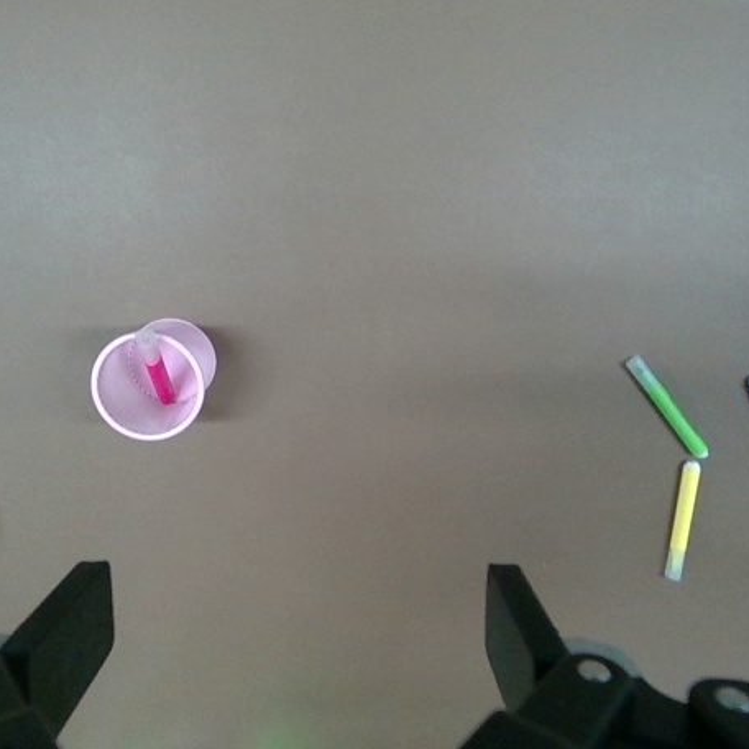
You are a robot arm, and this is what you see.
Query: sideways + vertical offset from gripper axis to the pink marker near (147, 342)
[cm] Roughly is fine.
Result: left 14 cm, then up 5 cm
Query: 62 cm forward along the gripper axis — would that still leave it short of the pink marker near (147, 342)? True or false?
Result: false
